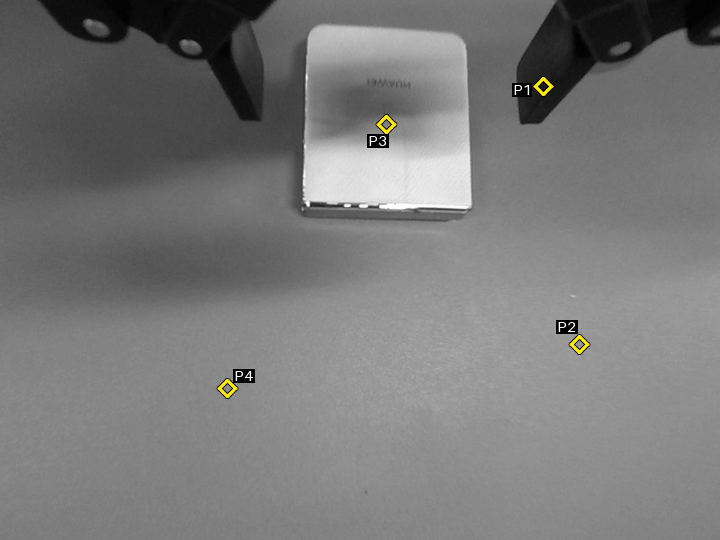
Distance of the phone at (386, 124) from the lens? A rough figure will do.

189 mm.

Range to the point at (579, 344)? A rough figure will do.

206 mm.

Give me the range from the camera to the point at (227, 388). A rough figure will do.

181 mm.

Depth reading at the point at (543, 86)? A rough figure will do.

129 mm.

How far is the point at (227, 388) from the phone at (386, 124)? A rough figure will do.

131 mm.

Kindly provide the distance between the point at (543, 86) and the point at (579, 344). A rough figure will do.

129 mm.

